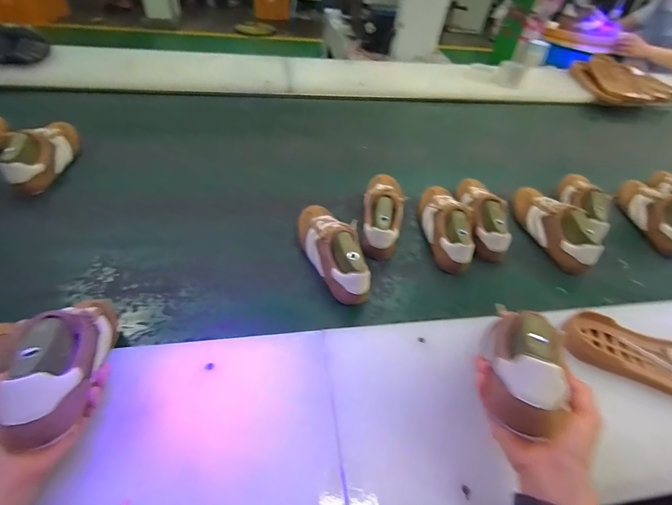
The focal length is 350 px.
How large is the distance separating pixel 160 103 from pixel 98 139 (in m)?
0.19

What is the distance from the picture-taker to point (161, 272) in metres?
0.62

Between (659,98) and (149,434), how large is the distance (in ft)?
6.27

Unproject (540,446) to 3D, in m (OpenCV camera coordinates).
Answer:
(0.184, 0.174, 0.319)

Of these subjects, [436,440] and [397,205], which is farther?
[397,205]

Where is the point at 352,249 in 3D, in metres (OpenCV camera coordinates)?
(0.027, -0.005, 0.585)

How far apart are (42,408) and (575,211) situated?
2.805ft

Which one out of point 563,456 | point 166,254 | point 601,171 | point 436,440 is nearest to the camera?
point 563,456

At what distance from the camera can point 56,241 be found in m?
0.75

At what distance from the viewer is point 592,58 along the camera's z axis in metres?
1.38

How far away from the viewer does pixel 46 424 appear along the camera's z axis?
31.0 centimetres

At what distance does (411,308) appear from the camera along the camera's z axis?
24.47 inches

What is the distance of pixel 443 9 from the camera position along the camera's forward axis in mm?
1282

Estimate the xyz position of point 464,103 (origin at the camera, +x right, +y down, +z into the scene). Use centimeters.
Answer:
(46.3, -53.8, 128.0)

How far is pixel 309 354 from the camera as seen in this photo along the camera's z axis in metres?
0.48

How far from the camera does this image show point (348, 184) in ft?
2.90

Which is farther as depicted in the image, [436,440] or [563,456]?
[436,440]

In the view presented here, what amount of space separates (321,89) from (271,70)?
169mm

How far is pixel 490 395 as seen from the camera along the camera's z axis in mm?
359

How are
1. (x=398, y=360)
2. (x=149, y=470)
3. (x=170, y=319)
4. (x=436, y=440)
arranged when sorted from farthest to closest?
1. (x=170, y=319)
2. (x=398, y=360)
3. (x=436, y=440)
4. (x=149, y=470)

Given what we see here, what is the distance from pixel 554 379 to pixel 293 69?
3.742 ft

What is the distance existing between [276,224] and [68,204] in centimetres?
44.6
